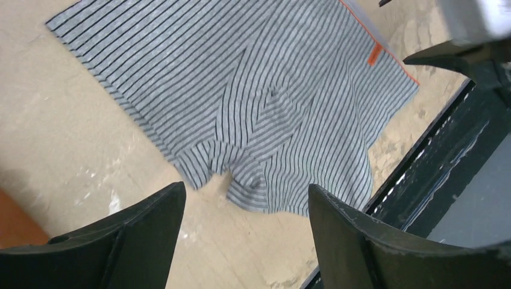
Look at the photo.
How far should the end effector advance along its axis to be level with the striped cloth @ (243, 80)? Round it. 0.15 m.
